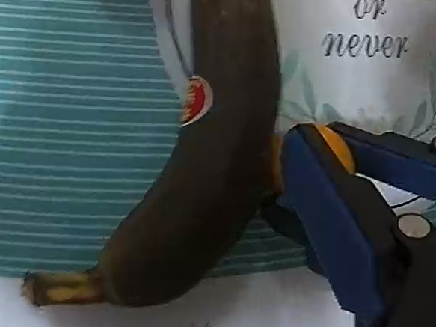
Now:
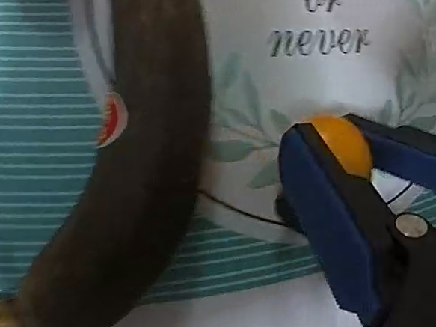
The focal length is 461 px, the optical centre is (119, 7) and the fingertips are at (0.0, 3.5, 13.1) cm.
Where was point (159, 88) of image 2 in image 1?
[240, 76]
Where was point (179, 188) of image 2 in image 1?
[252, 168]
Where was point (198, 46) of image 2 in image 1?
[271, 42]
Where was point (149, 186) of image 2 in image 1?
[229, 165]
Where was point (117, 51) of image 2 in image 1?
[197, 42]
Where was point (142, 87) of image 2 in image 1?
[224, 73]
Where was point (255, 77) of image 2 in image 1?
[311, 74]
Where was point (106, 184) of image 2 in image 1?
[188, 162]
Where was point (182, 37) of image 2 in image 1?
[259, 32]
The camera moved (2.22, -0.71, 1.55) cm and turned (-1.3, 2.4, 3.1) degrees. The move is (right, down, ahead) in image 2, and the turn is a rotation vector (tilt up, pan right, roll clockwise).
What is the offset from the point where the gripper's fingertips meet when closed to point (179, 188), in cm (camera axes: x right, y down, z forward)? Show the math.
Same point in image 1: (252, 168)
Lens distortion: too large to triangulate
Depth ≈ 11.8 cm
Right of the camera ≈ 1.6 cm
Down from the camera ≈ 4.9 cm
From the fingertips = (right, down, depth) − fingertips = (1.6, 4.9, 11.8) − (0.0, 3.5, 13.1) = (1.6, 1.4, -1.3) cm
Is that point where the fingertips would close? maybe
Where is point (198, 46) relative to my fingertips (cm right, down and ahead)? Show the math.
Same point in image 1: (271, 42)
Lens distortion: too large to triangulate
Depth ≈ 13.6 cm
Right of the camera = (x − centre x) × depth ÷ focal length = (198 − 119) × 13.6 ÷ 461 = 2.3 cm
Down from the camera = (y − centre y) × depth ÷ focal length = (46 − 7) × 13.6 ÷ 461 = 1.2 cm
From the fingertips = (right, down, depth) − fingertips = (2.3, 1.2, 13.6) − (0.0, 3.5, 13.1) = (2.3, -2.3, 0.5) cm
Is that point where the fingertips would close? no
